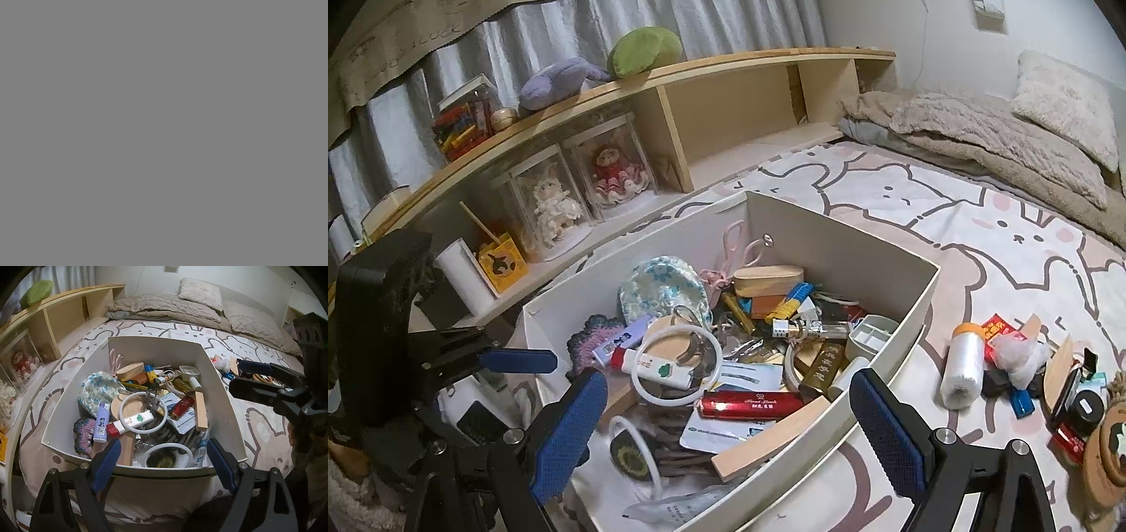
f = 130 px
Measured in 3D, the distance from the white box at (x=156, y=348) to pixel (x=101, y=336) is 16.8 inches.
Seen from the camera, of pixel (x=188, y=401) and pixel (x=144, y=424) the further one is pixel (x=188, y=401).
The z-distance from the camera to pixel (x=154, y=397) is 9.1 inches.
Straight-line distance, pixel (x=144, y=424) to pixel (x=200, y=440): 4.0 inches.
